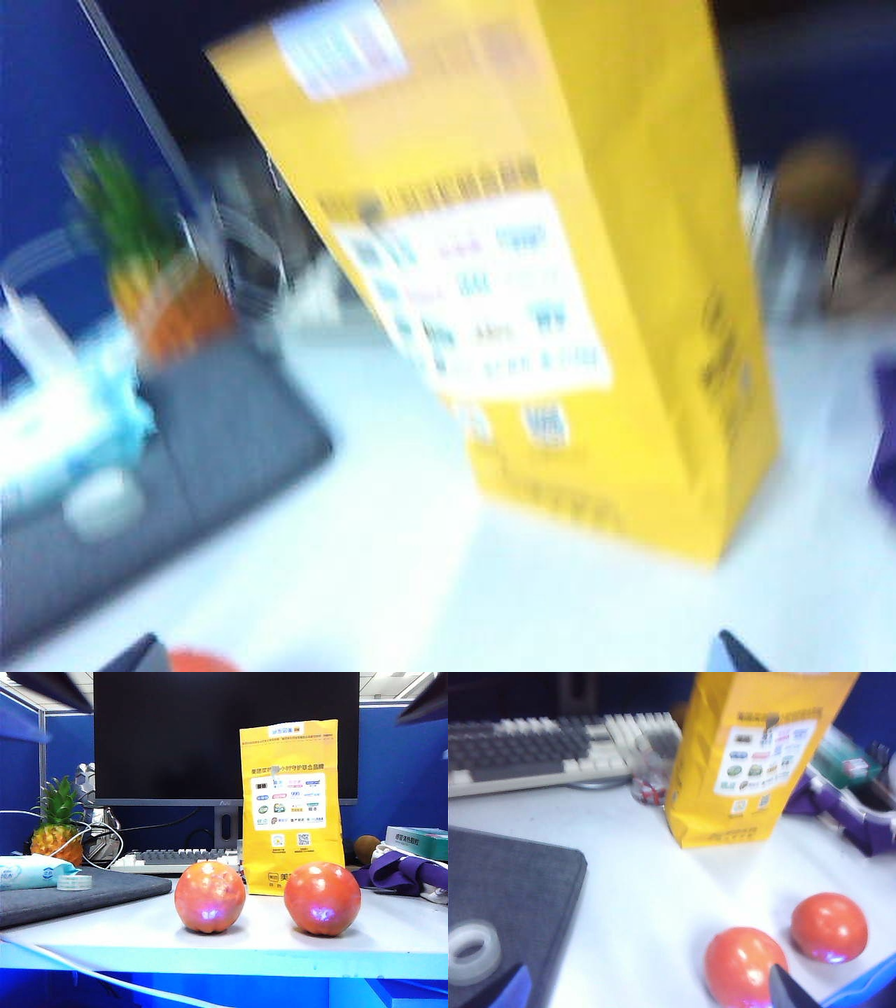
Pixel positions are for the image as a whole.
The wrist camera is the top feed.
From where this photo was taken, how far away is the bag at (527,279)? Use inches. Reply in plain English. The depth is 10.7 inches.
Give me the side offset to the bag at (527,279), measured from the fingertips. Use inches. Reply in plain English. Maybe 0.5 inches to the right.
